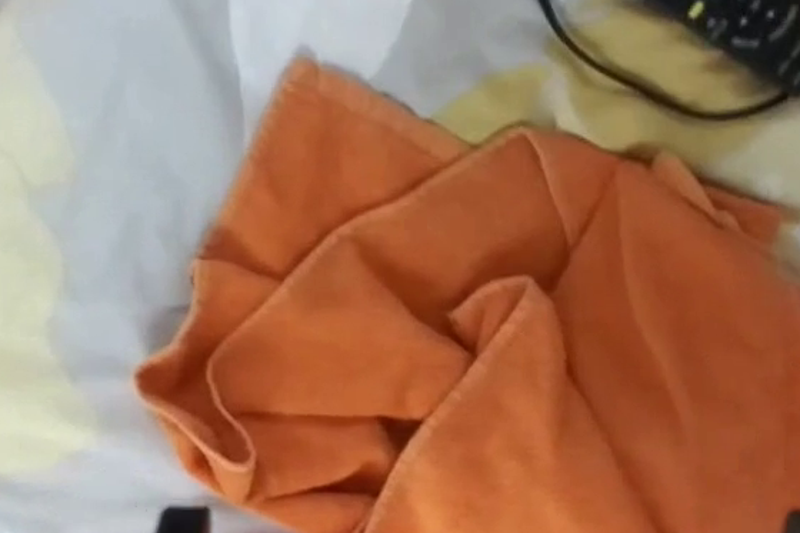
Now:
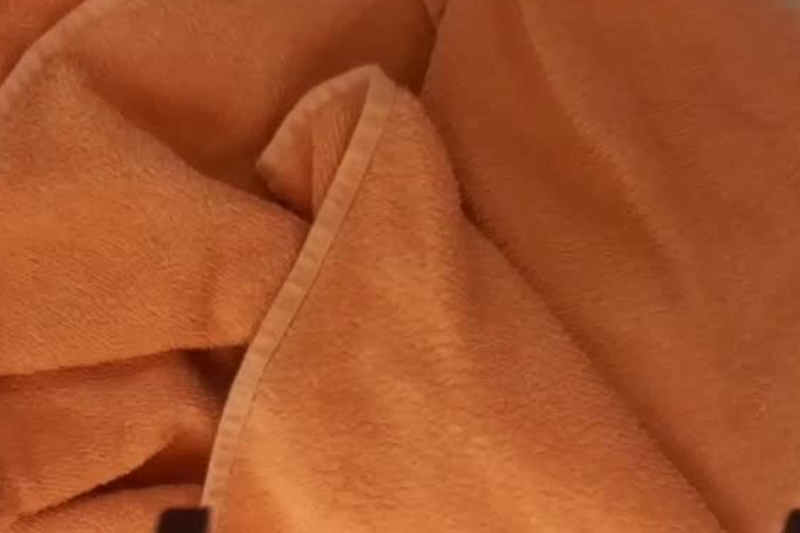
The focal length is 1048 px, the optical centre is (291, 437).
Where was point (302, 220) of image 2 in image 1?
[469, 355]
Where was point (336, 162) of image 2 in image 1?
[496, 328]
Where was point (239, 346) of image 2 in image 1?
[416, 421]
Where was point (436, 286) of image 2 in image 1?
[542, 411]
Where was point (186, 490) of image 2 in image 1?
[364, 500]
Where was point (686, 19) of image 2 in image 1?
[718, 282]
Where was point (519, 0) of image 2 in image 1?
[622, 252]
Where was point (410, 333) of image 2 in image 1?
[522, 435]
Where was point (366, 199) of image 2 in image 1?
[510, 351]
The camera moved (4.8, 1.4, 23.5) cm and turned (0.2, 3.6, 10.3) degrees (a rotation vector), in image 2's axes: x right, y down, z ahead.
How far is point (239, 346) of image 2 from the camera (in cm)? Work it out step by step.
Match in image 1: (416, 421)
Lens distortion: small
Without the rotation = (416, 421) rotated by (-0.2, -3.6, -10.3) degrees = (345, 409)
Shift in x = 345 - 239 = 106 px
Pixels from centre = 345 - 291 = 54 px
Depth = (focal length × move right - pixels from centre × move ahead) / shift = (1048 × 4.8 - 54 × 23.5) / 106 = (5030.4 - 1269) / 106 = 3761.4 / 106 = 35.5 cm
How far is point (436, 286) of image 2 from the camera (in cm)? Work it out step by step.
Match in image 1: (542, 411)
Lens distortion: small
Without the rotation = (542, 411) rotated by (-0.2, -3.6, -10.3) degrees = (465, 377)
Shift in y = 377 - 286 = 91 px
Pixels from centre = 377 - 437 = -60 px
Depth = (focal length × move down - pixels from centre × move ahead) / shift = (1048 × 1.4 - (-60) × 23.5) / 91 = (1467.2 - (-1410)) / 91 = 2877.2 / 91 = 31.6 cm
